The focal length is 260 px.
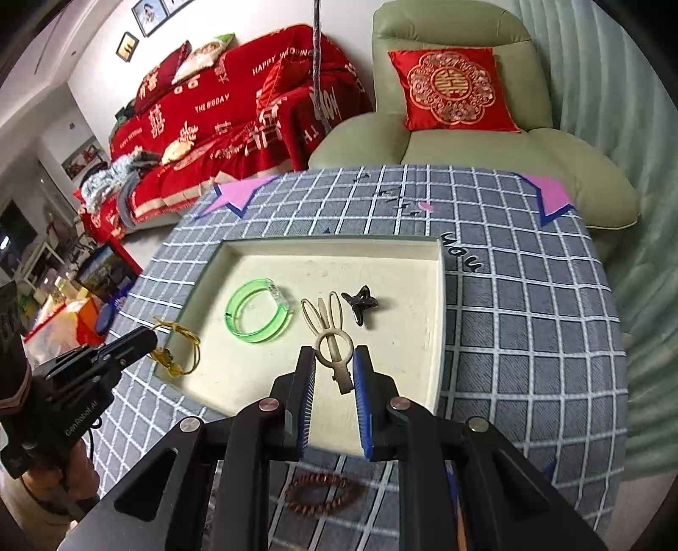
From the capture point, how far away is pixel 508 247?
25.7 cm

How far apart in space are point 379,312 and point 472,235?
154mm

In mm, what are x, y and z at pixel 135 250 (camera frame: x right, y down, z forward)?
(-1502, -300, 1566)

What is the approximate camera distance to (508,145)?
1.808 ft

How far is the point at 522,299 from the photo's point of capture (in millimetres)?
218

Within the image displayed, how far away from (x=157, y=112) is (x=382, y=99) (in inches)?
67.50

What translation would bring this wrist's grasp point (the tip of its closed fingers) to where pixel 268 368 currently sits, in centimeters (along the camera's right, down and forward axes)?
(-6.3, 4.1, 11.6)

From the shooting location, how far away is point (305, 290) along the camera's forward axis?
0.950ft

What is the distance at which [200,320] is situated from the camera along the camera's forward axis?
0.305 m

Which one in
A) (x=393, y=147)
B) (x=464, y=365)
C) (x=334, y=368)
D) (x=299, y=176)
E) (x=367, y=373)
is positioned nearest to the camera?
(x=367, y=373)

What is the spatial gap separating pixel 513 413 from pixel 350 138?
711 mm

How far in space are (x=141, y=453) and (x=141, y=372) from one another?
0.120 meters

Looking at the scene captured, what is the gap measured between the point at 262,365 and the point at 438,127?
85.8cm

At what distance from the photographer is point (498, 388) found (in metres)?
0.180

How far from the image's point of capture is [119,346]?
14.3 cm

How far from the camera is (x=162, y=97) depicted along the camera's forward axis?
1.213m

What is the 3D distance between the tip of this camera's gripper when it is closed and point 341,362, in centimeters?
0.8

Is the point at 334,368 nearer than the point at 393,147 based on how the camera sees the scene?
Yes

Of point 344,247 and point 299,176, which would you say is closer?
point 344,247

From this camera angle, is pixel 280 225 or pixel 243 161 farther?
pixel 243 161

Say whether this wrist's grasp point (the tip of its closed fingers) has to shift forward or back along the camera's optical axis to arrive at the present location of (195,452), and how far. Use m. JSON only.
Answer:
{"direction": "back", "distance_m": 0.077}

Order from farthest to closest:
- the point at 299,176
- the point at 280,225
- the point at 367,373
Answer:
the point at 299,176
the point at 280,225
the point at 367,373

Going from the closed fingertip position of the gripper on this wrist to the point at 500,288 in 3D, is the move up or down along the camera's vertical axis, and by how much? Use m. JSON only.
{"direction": "up", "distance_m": 0.039}

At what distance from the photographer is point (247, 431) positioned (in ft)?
0.205

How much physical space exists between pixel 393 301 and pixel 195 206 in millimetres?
499

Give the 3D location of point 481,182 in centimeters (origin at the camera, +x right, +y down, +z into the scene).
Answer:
(23.2, -16.6, 33.1)

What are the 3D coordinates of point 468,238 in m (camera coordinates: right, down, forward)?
(0.164, -0.061, 0.278)
